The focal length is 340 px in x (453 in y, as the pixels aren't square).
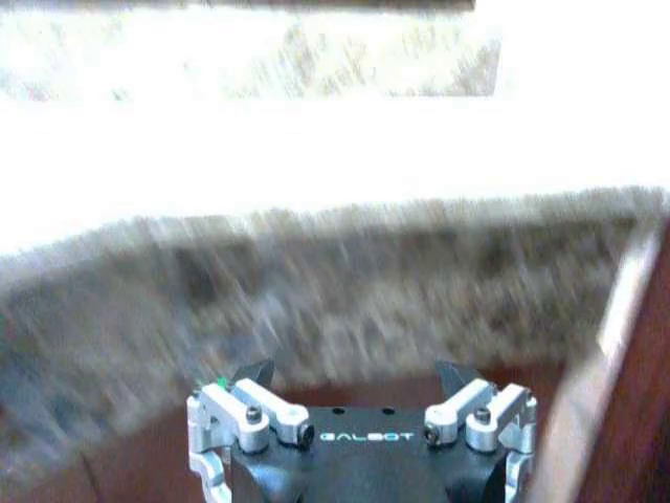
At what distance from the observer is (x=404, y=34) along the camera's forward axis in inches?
23.81

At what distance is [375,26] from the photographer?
1.963 ft
